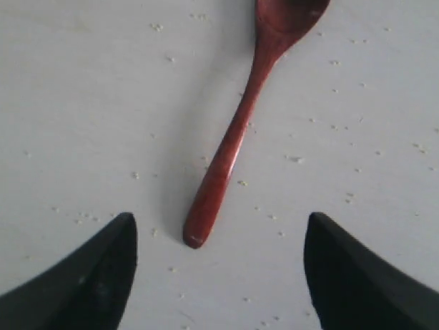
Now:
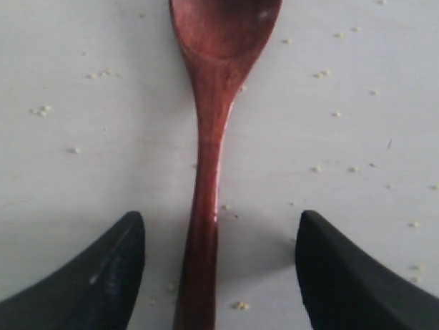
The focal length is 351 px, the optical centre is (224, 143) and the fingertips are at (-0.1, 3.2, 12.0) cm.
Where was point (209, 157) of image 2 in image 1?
[253, 90]
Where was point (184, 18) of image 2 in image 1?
out of view
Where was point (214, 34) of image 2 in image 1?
[279, 14]
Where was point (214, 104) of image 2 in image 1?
[265, 58]
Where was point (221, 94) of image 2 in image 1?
[271, 53]
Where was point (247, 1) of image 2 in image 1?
[305, 1]
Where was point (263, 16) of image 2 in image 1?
[312, 14]
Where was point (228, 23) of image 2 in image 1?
[288, 11]
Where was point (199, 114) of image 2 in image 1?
[254, 62]
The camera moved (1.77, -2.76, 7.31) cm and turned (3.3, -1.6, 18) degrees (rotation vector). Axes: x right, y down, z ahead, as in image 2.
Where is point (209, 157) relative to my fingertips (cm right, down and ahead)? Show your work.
Match in image 1: (253, 90)
Lens distortion: small
With the camera's turn undone = (253, 90) rotated by (-3.3, 1.6, -18) degrees = (248, 102)
Parallax in y = 102 - 157 = -55 px
Pixels from centre = 102 - 143 = -41 px
Depth = (focal length * move down - pixels from centre * move ahead) / parallax = (351 * (-2.76) - (-41) * 7.31) / (-55) = (-968.76 - (-299.71)) / (-55) = -669.05 / (-55) = 12.2 cm
Right of the camera = (x - centre x) * depth / focal length = (209 - 224) * 12.2 / 351 = -0.5 cm
Down from the camera = (y - centre y) * depth / focal length = (157 - 143) * 12.2 / 351 = 0.5 cm
Offset = (right, down, depth) - fingertips = (-0.5, 0.5, 12.2) - (-0.1, 3.2, 12.0) = (-0.4, -2.7, 0.2) cm
Between the fingers? no
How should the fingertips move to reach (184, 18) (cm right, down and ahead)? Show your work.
Match in image 1: out of view, so can't triangulate
Depth ~ 12.1 cm
Right of the camera = (x - centre x) * depth / focal length = (184 - 224) * 12.1 / 351 = -1.4 cm
Down from the camera = (y - centre y) * depth / focal length = (18 - 143) * 12.1 / 351 = -4.3 cm
Offset = (right, down, depth) - fingertips = (-1.4, -4.3, 12.1) - (-0.1, 3.2, 12.0) = (-1.3, -7.5, 0.1) cm
Between the fingers? no
